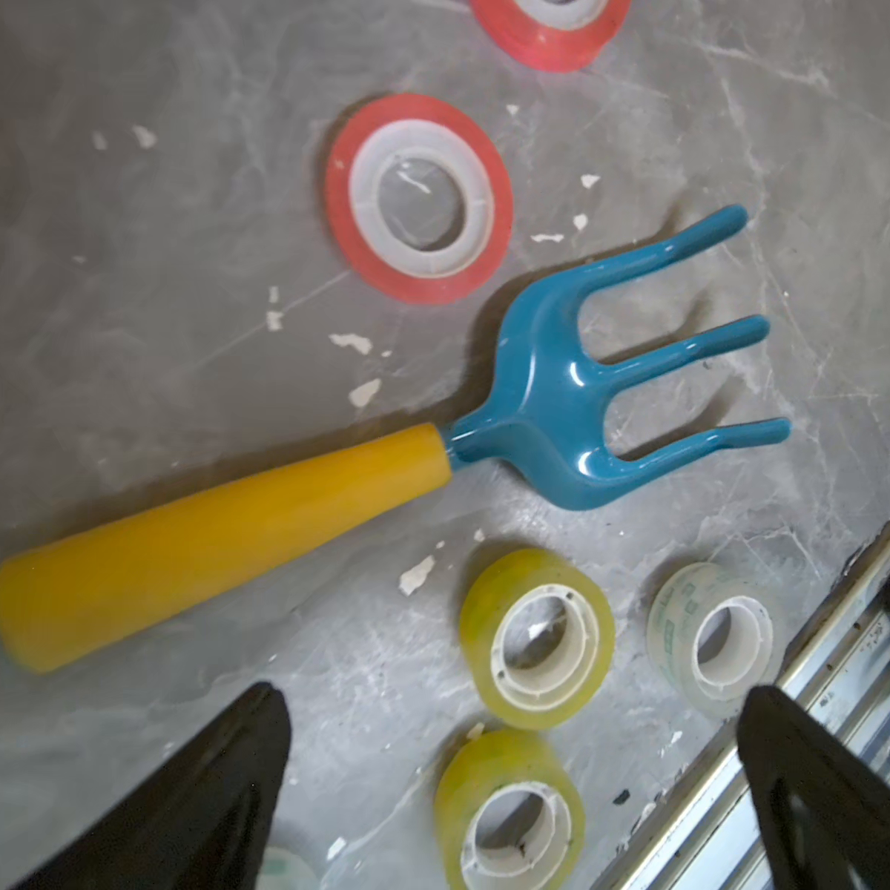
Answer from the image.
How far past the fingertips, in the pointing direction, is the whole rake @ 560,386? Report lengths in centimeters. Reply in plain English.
8.3 cm.
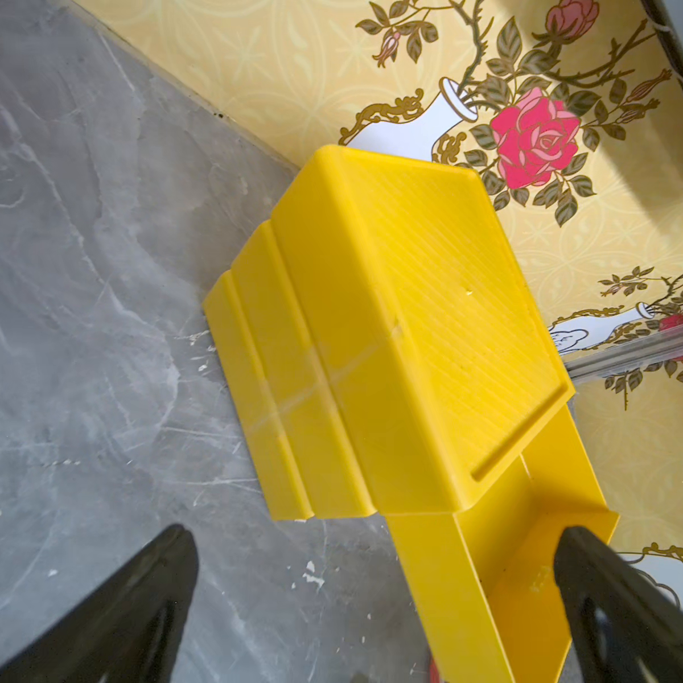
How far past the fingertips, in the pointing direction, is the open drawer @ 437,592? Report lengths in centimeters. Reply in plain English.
7.2 cm.
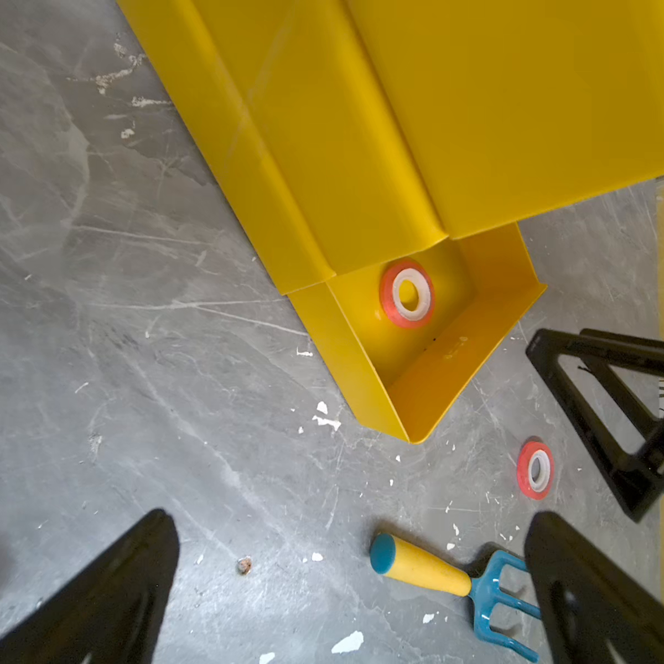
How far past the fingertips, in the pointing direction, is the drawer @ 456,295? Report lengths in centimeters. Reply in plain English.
26.2 cm.
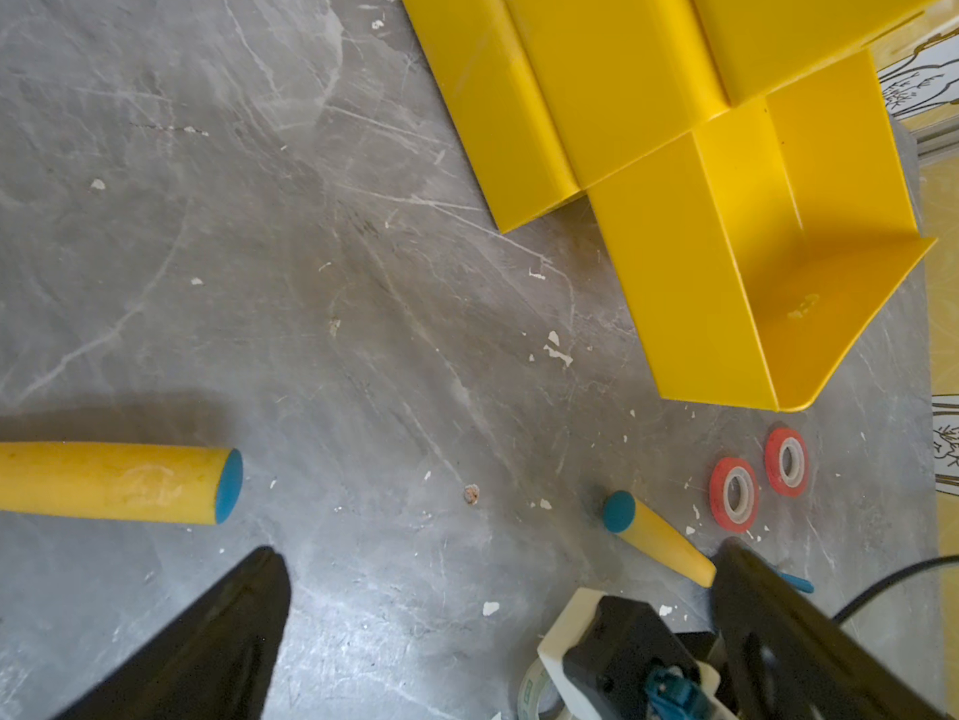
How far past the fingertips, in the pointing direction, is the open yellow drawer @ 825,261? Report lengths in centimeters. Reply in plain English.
21.4 cm.
